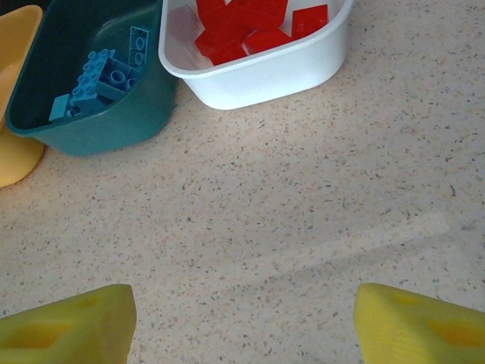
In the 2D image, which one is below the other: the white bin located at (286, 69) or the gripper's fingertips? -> The gripper's fingertips.
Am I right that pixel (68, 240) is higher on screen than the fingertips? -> Yep.
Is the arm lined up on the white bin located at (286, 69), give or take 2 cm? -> Nope.
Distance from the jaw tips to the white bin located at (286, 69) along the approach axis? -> Approximately 20.4 cm.
